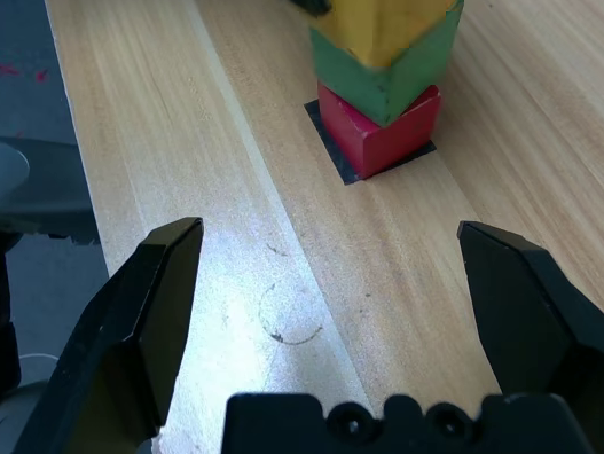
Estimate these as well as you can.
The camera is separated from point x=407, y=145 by 0.21 m.
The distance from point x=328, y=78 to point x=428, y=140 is 0.06 m.
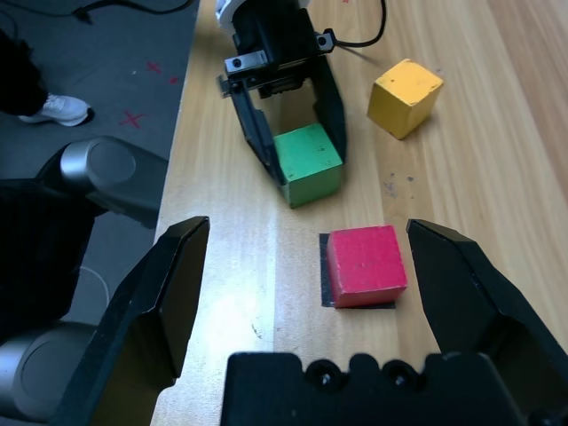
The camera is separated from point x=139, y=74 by 1.30 m.
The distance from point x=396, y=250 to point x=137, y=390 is 0.17 m.
